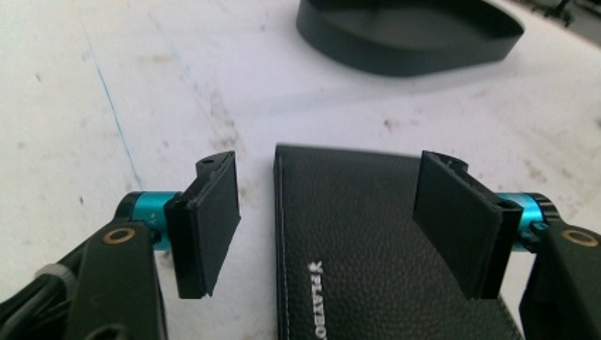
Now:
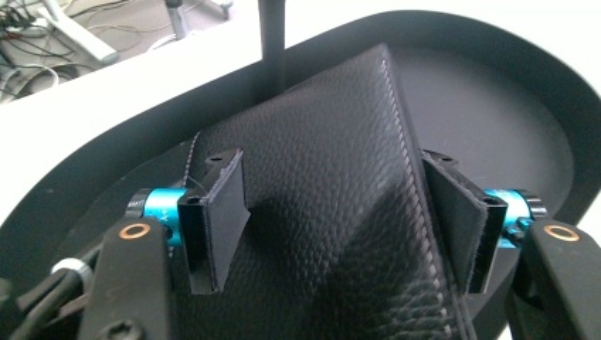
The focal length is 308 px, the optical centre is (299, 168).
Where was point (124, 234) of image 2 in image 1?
on the gripper
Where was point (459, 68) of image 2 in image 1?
[462, 19]
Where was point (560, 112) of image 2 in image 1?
[505, 36]
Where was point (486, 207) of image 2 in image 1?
on the gripper
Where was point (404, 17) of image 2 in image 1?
out of view
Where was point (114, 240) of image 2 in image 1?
on the gripper
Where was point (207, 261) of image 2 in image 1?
on the gripper
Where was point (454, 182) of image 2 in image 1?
on the gripper
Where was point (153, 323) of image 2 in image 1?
on the gripper
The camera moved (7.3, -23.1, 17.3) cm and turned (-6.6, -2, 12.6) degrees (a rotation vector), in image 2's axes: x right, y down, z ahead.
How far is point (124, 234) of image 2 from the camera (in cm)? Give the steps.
In image 1: it moves with the camera, so can't triangulate
Depth by eye ≈ 6.4 cm
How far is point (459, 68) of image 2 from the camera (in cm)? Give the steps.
In image 1: (462, 19)
Lens distortion: small
With the camera's turn undone = (462, 19) rotated by (6.6, 2, -12.6) degrees = (444, -68)
Parallax in y = -68 - 68 = -136 px
Pixels from centre = -68 - 168 = -236 px
Depth = (focal length × move down - pixels from centre × move ahead) / parallax = (308 × (-23.1) - (-236) × 17.3) / (-136) = (-7114.8 - (-4082.8)) / (-136) = -3032 / (-136) = 22.3 cm
